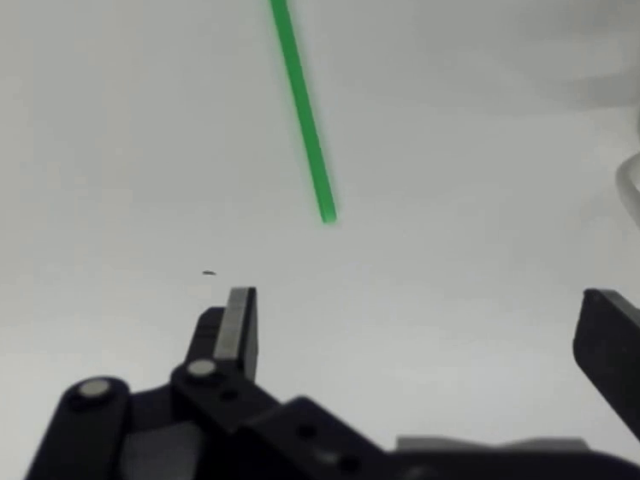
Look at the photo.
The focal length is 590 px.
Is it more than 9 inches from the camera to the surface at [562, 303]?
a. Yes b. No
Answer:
a. Yes
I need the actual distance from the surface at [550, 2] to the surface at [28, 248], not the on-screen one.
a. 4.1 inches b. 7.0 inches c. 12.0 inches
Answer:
c. 12.0 inches
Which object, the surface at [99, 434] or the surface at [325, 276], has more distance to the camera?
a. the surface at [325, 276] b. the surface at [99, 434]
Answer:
a. the surface at [325, 276]
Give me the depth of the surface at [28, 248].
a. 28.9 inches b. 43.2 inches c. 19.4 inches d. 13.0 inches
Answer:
d. 13.0 inches
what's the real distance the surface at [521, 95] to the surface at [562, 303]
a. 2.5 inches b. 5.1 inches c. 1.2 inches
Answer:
b. 5.1 inches
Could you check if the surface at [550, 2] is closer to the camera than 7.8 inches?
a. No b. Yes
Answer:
a. No
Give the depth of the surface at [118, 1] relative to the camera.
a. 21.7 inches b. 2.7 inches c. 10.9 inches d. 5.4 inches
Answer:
c. 10.9 inches
